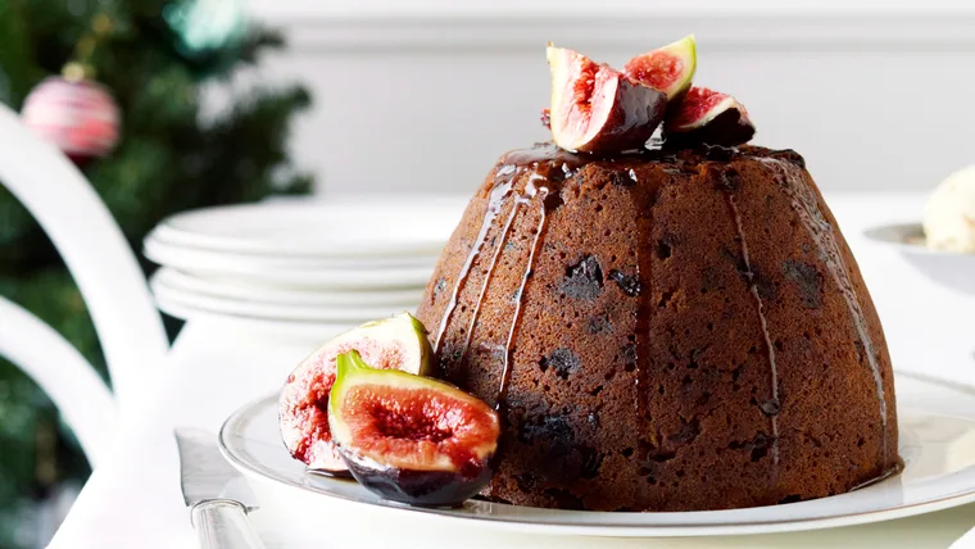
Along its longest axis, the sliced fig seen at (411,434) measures 6.2 cm.
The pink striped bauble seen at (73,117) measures 7.1 cm across.
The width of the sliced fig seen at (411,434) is 4.4 cm.
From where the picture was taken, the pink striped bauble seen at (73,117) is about 125.3 cm away.
